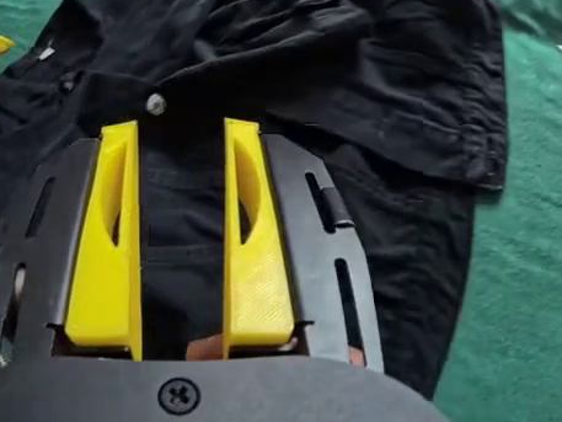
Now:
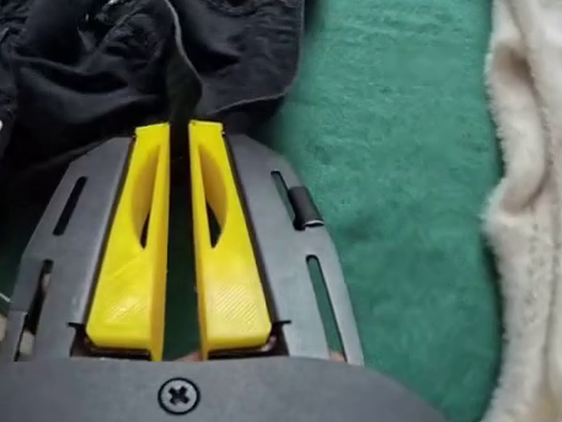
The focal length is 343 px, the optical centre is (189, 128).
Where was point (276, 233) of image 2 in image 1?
moved
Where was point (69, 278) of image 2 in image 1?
moved
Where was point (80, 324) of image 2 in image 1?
on the gripper
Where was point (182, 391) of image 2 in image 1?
on the gripper
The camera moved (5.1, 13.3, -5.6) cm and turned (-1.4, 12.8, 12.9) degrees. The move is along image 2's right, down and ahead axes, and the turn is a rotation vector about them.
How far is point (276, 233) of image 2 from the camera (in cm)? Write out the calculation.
Match in image 1: it moved, so can't triangulate
Depth by eye ~ 7.8 cm
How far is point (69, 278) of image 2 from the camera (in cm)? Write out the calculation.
Match in image 1: it moved, so can't triangulate
Depth by eye ~ 6.8 cm
